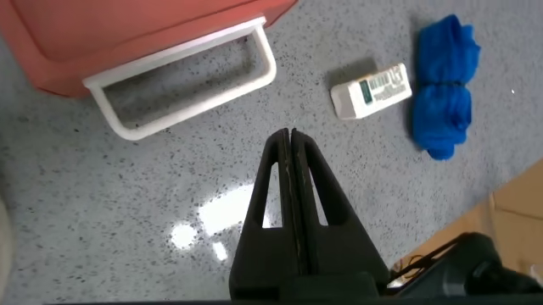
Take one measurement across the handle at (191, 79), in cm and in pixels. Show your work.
Actual size ~ 14.8 cm
Opposite edges: (102, 112), (271, 50)
Size in pixels = sqrt((271 - 102)**2 + (112 - 50)**2) = 180 px
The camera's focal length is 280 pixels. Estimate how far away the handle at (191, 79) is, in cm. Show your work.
Distance from the camera = focal length * actual size / size in pixels = 280 * 14.8 / 180 = 23.0 cm
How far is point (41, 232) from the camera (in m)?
0.233
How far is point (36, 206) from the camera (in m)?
0.231
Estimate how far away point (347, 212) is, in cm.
8.3
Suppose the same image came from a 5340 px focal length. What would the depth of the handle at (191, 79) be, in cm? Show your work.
Distance from the camera = focal length * actual size / size in pixels = 5340 * 14.8 / 180 = 439.1 cm
